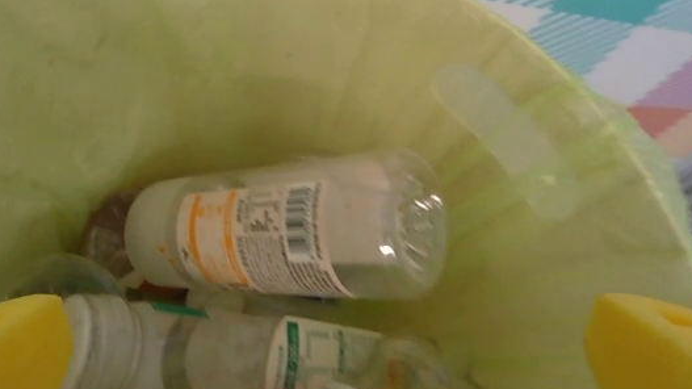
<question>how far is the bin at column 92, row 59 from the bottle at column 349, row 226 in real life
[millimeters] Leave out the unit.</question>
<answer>124</answer>
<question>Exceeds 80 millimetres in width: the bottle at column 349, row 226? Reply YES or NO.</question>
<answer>NO</answer>
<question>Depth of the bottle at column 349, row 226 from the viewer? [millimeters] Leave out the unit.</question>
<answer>194</answer>
